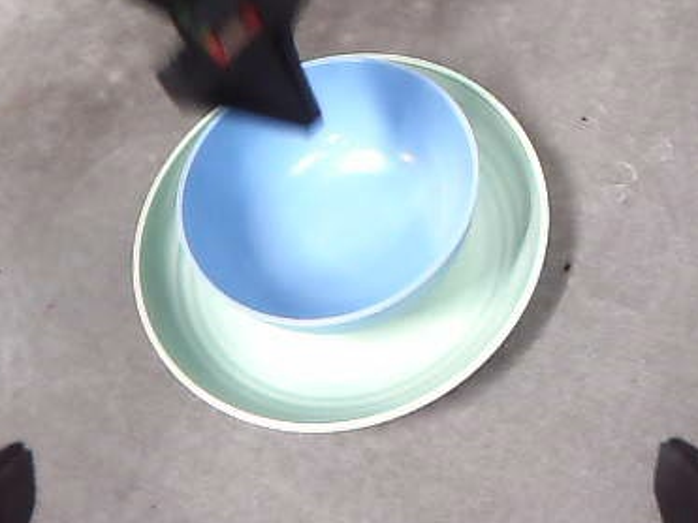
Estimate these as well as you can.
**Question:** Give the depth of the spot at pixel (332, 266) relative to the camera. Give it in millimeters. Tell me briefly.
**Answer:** From where the picture was taken, the spot at pixel (332, 266) is about 415 mm away.

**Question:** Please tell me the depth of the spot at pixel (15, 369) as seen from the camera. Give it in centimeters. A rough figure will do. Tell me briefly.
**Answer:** The range from the camera to the spot at pixel (15, 369) is 43 cm.

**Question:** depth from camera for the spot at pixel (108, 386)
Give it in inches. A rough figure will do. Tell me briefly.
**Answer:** Along the camera's viewing axis, the spot at pixel (108, 386) is 16 in out.

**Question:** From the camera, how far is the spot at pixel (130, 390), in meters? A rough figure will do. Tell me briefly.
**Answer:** The spot at pixel (130, 390) sits 0.41 m from the camera.

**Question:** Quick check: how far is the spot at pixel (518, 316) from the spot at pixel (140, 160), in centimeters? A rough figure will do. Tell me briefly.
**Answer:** Straight-line distance, the spot at pixel (518, 316) to the spot at pixel (140, 160): 23 cm.

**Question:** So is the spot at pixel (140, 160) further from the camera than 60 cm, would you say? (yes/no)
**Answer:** No.

